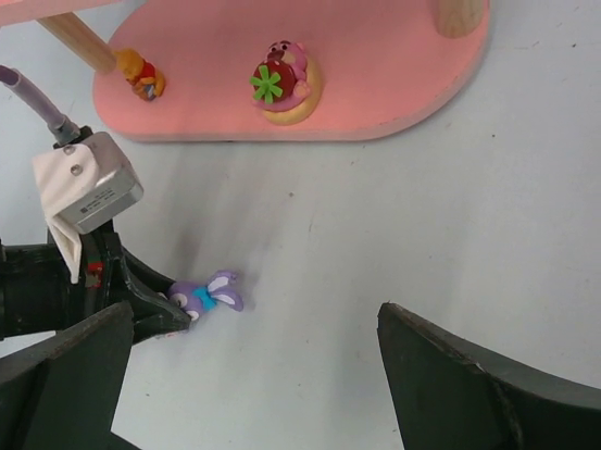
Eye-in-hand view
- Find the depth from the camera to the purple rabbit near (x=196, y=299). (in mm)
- The estimated depth of the purple rabbit near (x=196, y=299) from the camera is 340 mm.
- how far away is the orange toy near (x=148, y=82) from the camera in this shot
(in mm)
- The orange toy near (x=148, y=82) is at a depth of 404 mm.
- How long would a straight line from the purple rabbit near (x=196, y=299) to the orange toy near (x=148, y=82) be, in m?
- Measured in 3D, the distance from the purple rabbit near (x=196, y=299) to the orange toy near (x=148, y=82) is 0.219 m.
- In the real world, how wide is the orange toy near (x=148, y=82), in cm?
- In reality, the orange toy near (x=148, y=82) is 2.7 cm wide.
